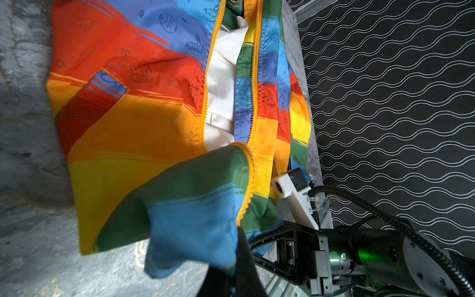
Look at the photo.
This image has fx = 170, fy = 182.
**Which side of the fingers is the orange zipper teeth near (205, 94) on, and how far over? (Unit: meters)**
left: 0.033 m

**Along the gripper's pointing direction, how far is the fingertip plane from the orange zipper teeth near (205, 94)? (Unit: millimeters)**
151 mm

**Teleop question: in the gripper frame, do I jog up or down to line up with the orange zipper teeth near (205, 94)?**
up

